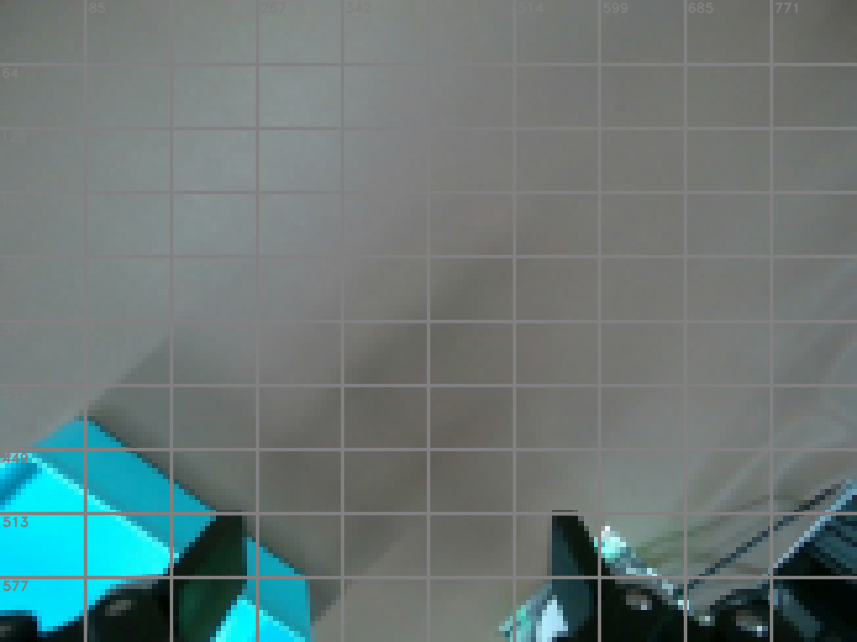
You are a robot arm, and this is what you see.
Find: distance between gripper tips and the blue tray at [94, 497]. 37.7 centimetres
